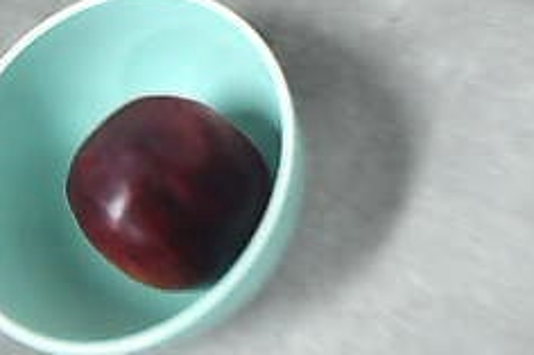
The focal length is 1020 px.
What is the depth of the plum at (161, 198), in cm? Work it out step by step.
Physical span ≈ 5.7 cm
Endpoints: (109, 261), (227, 120)
Apparent span = √((227 − 109)² + (261 − 120)²) = 184 px
Distance = focal length × physical span ÷ apparent span = 1020 × 5.7 ÷ 184 = 31.6 cm
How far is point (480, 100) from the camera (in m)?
0.339
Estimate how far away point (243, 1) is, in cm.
38.7
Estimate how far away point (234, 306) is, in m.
0.303
